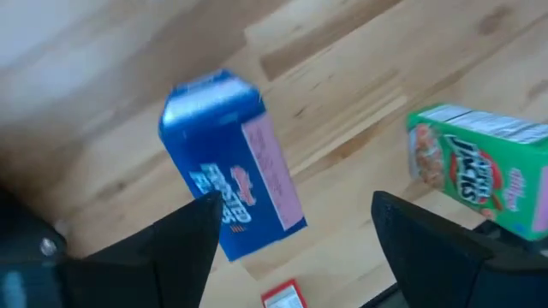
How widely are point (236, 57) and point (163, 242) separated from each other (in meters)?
0.178

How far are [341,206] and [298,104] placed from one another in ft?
0.405

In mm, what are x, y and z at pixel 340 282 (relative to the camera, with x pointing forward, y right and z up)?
(340, 79, -156)

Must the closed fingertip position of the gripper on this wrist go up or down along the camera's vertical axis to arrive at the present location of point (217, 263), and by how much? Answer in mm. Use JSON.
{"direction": "down", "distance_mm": 89}

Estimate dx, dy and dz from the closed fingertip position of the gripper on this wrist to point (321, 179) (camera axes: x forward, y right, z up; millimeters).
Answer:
(167, 35, -4)

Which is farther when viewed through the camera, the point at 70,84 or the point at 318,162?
the point at 318,162

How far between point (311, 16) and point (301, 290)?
0.951 ft

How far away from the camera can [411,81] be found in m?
0.265

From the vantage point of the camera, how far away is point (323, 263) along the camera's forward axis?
0.320m

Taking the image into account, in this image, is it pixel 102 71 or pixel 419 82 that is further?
pixel 419 82

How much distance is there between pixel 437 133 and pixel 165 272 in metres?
0.258

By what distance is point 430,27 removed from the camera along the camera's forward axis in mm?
250

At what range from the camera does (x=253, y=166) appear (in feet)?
0.444

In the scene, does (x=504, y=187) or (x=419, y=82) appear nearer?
(x=504, y=187)

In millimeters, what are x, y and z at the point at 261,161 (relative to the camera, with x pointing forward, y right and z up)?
(136, -7, -2)

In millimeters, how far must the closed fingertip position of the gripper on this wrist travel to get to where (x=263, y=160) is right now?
36

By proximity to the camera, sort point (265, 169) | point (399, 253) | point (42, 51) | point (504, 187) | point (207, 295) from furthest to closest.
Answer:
point (207, 295), point (504, 187), point (42, 51), point (265, 169), point (399, 253)

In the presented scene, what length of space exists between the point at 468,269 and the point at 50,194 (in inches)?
10.36

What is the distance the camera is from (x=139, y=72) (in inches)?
7.82

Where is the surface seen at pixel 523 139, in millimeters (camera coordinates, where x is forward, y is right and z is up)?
(187, 169, 11)

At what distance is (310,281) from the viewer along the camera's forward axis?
1.067 feet

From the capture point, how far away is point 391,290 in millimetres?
375

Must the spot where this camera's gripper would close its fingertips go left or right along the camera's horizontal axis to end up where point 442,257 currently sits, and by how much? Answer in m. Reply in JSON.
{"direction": "right", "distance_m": 0.032}

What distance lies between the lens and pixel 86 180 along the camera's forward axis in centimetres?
21.5

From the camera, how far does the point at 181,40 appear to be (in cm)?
19.9

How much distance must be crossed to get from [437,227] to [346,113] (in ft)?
0.634

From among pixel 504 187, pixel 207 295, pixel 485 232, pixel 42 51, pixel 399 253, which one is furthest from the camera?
pixel 485 232
